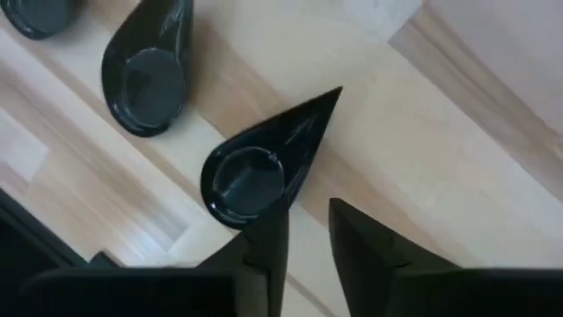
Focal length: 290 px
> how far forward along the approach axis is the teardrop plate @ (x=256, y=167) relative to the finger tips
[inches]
1.0 in along the approach axis.
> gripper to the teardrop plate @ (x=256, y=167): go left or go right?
Left!
